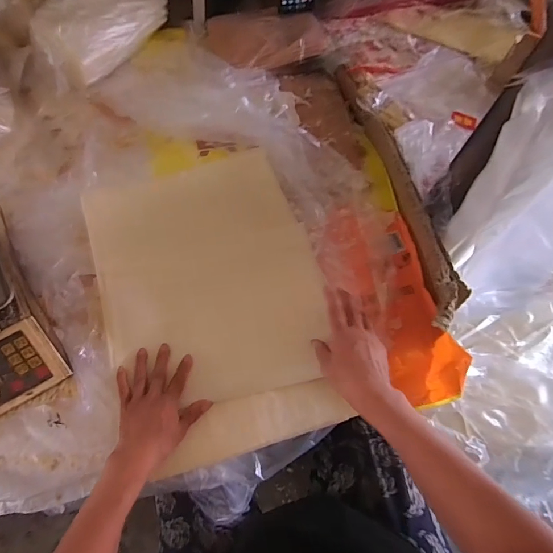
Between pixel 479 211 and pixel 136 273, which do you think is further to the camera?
pixel 136 273

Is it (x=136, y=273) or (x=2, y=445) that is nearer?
(x=2, y=445)

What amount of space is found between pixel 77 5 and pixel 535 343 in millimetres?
1095

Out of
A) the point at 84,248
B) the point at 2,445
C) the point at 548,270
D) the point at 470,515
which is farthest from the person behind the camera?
the point at 548,270

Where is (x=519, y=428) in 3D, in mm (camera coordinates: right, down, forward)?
(439, 290, 758)

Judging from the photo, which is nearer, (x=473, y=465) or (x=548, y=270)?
(x=473, y=465)

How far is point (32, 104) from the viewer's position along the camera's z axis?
2.253ft

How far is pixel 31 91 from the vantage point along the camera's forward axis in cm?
70.1

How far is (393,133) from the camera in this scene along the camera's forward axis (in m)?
0.63

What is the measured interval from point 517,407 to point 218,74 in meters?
0.83

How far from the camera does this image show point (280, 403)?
515mm

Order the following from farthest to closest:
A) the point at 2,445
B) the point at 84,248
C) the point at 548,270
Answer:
the point at 548,270, the point at 84,248, the point at 2,445

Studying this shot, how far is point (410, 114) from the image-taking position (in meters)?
0.70

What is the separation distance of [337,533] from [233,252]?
16.09 inches

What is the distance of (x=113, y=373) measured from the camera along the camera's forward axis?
0.47m

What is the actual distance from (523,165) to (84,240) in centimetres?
56.1

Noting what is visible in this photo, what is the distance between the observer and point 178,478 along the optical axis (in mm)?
447

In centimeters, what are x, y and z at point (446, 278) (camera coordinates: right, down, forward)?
(20.8, 0.7, 51.8)

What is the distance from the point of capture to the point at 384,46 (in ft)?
2.74

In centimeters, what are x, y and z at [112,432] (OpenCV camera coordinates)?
(-21.9, 20.8, 44.4)

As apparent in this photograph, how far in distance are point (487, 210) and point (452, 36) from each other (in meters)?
0.59

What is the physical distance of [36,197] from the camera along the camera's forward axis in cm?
57.9

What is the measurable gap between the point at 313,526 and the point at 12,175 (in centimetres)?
73.3
